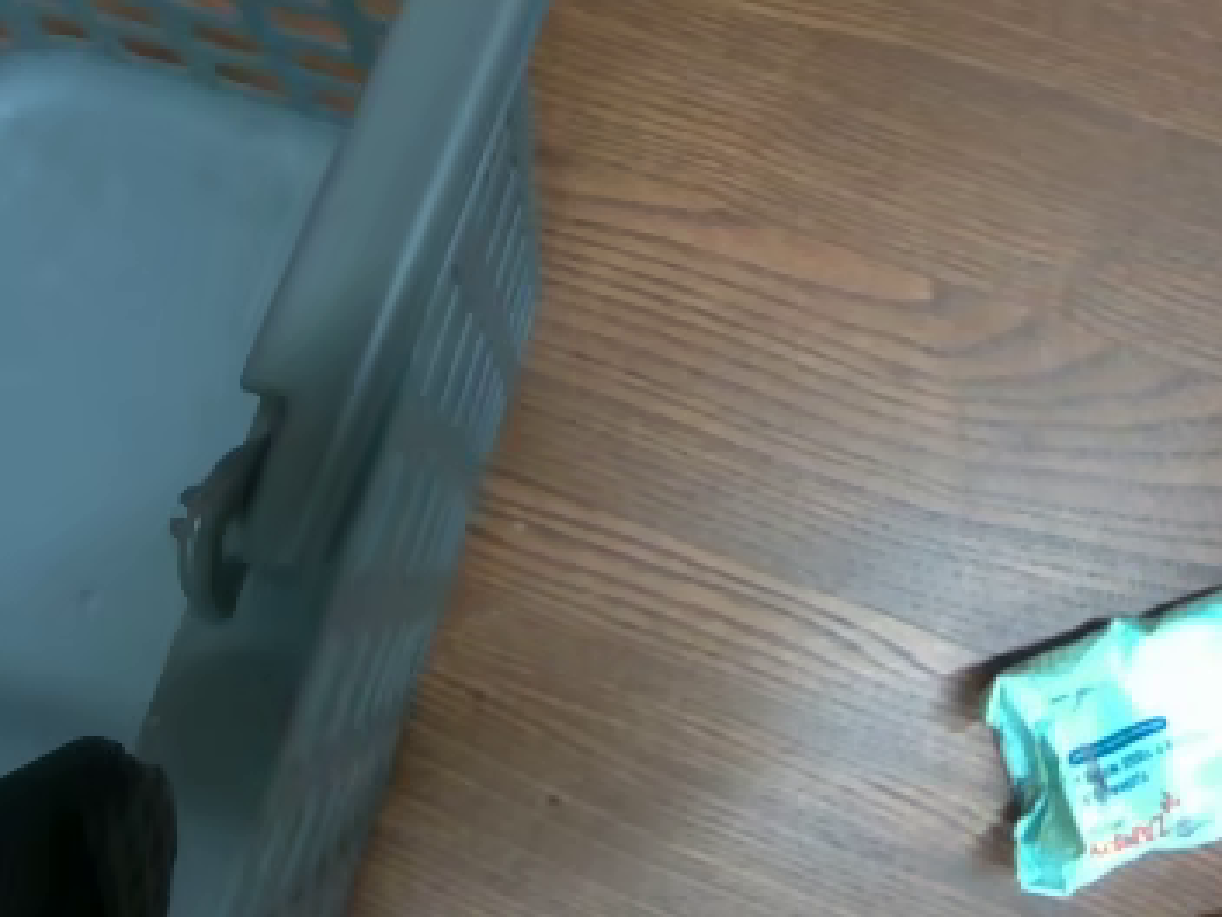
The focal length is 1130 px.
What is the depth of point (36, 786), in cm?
8.2
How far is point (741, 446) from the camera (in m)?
0.41
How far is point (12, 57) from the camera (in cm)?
39.5
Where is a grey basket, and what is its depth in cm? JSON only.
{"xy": [36, 248], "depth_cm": 39.6}
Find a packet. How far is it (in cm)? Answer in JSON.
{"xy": [1147, 717], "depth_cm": 36.6}
